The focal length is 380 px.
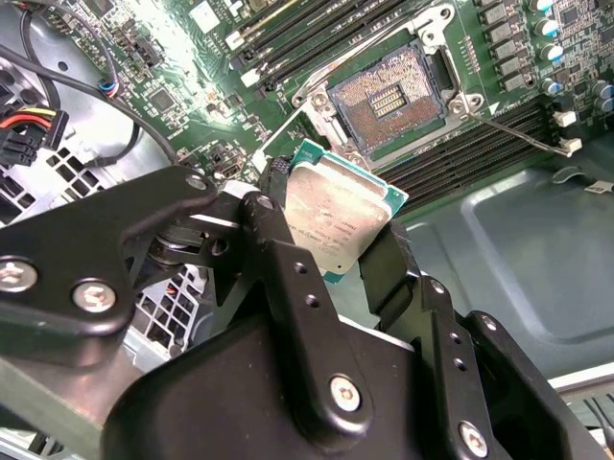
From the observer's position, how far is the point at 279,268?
8.7 cm

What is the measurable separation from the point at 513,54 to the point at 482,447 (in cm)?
22.1

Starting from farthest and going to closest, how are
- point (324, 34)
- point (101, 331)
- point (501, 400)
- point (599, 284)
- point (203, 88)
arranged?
point (203, 88), point (324, 34), point (599, 284), point (501, 400), point (101, 331)

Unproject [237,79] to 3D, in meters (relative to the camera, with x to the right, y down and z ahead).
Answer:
(-0.041, -0.090, 0.230)

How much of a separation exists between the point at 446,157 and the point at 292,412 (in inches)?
8.98

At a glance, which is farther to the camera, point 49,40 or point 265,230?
point 49,40

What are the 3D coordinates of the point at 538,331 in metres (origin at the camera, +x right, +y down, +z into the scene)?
(0.112, 0.050, 0.181)

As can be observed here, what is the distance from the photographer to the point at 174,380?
60 mm

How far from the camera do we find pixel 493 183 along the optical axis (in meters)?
0.267

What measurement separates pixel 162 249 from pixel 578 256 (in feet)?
0.682

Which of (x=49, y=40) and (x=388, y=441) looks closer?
(x=388, y=441)

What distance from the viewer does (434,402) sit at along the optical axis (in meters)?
0.076

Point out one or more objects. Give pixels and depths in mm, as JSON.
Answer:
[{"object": "chip", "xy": [335, 206], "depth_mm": 150}, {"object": "socket", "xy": [389, 101], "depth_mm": 232}]

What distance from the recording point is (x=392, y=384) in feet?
0.264

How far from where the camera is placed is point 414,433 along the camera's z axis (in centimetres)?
7.2

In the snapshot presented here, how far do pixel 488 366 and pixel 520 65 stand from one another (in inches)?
7.52

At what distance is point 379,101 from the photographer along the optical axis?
23.2 cm

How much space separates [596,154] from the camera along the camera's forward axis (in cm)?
23.8
